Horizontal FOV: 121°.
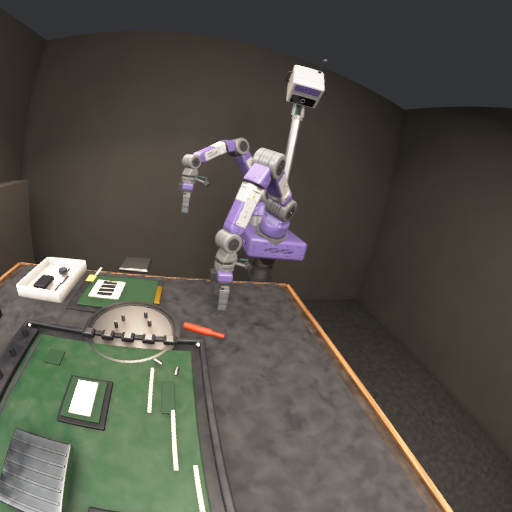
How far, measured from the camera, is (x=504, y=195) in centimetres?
107.8

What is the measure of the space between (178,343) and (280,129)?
1.845 meters

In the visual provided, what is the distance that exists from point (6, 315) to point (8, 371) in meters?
0.323

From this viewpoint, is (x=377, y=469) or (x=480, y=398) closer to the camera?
(x=377, y=469)

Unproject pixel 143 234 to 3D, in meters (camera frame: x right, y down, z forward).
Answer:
(-0.957, -0.183, 1.907)

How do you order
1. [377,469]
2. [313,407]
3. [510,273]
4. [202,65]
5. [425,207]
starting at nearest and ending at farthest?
[377,469] → [313,407] → [510,273] → [202,65] → [425,207]

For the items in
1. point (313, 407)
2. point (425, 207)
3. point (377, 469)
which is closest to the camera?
point (377, 469)

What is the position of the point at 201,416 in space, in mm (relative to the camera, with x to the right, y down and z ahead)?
(-116, 343, 430)

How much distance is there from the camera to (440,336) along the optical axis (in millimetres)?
1592

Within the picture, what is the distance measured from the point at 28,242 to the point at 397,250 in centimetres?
330.7

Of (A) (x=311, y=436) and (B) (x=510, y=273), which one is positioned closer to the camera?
(A) (x=311, y=436)

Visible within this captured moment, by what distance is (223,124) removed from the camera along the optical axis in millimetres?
1731

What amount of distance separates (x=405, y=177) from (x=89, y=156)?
297.4cm

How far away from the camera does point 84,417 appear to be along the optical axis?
0.312m

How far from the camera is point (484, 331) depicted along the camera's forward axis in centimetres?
118.9

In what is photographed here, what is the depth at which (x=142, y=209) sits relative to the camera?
1827mm

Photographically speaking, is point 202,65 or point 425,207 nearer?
point 202,65

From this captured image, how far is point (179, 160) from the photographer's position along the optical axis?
5.771 ft

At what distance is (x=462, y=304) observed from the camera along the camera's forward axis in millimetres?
1433

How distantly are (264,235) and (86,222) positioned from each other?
1.628 meters

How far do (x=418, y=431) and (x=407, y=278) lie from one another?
1446 millimetres

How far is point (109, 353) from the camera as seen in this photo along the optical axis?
50.8cm

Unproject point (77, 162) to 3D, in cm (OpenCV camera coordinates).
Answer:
(-147.3, -77.2, 151.8)
